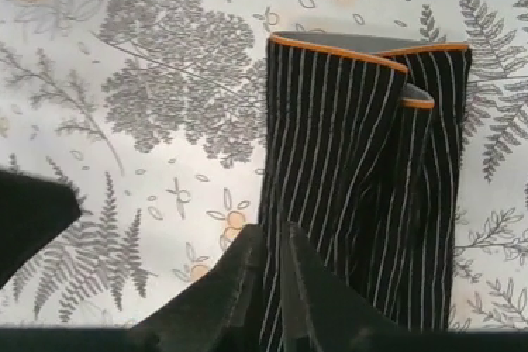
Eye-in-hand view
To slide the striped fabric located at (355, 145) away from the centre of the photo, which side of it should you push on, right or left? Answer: left
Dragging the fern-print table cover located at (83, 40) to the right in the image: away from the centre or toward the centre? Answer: toward the centre
